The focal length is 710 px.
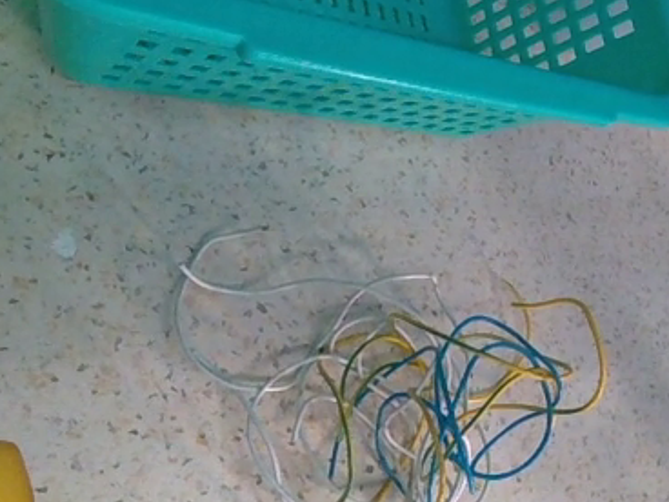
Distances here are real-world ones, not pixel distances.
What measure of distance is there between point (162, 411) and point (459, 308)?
14.0 cm

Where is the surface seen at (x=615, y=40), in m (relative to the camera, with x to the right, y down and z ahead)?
(0.118, -0.089, 0.289)

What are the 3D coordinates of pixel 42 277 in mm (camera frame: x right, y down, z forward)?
(-94, 8, 233)

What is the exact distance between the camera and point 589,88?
0.234 meters

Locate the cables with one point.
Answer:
(395, 410)

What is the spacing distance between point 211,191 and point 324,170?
0.173ft

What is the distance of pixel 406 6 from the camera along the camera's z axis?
34.7cm

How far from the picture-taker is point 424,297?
1.016 ft

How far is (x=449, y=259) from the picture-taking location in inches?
12.72

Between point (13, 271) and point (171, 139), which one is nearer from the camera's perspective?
point (13, 271)

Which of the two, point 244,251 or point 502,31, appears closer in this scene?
point 244,251

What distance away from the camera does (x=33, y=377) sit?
0.736 feet

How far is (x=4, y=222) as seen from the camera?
23.2cm

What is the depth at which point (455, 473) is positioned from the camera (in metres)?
0.288

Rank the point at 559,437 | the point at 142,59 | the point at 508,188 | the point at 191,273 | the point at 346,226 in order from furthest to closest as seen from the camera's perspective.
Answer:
the point at 508,188
the point at 559,437
the point at 346,226
the point at 191,273
the point at 142,59

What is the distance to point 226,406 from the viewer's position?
0.828 ft

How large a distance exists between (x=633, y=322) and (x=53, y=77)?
307 mm
